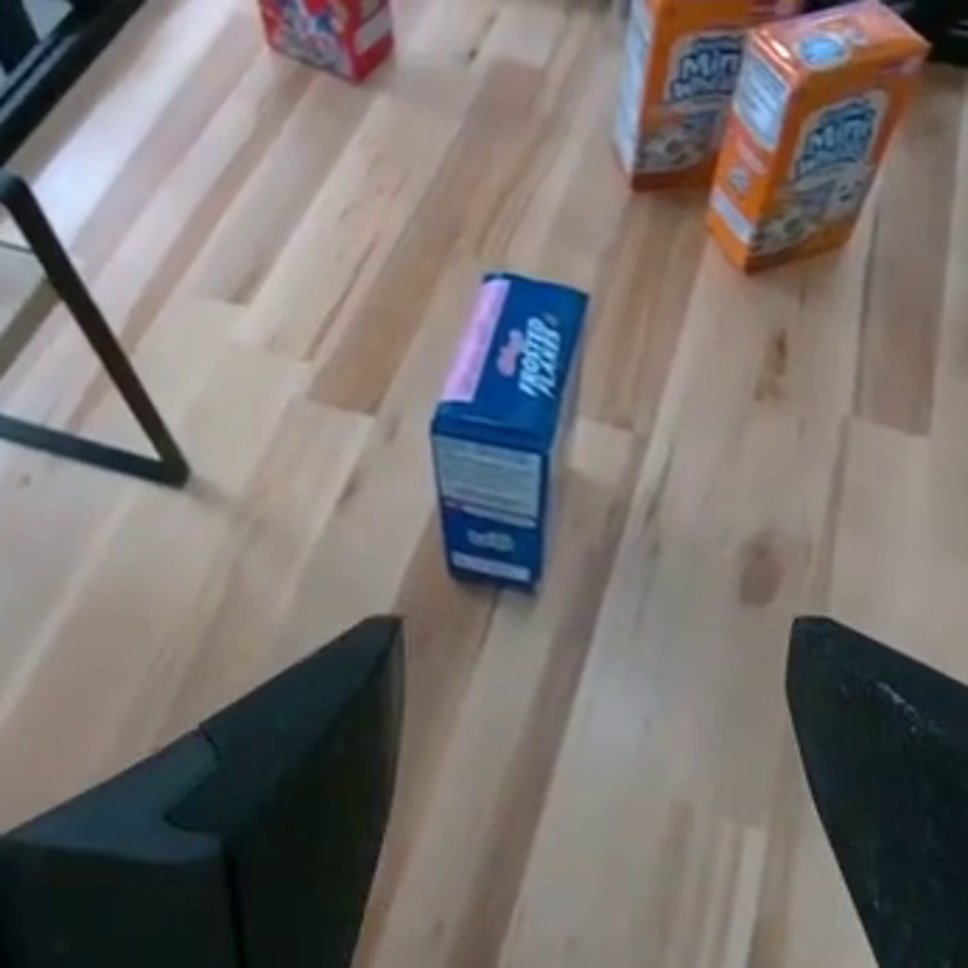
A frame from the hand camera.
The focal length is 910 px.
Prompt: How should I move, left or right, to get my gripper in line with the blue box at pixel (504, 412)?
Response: The blue box at pixel (504, 412)? left.

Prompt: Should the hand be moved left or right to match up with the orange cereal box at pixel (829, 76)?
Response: Going by the photo, right.

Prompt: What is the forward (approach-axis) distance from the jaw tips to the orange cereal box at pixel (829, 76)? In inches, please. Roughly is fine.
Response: 14 in or so.

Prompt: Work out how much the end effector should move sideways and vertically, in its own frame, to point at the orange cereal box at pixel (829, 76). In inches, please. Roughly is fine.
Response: It's 5 in right and 4 in up in the gripper's frame.

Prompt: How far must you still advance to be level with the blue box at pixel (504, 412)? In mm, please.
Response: Still 196 mm.

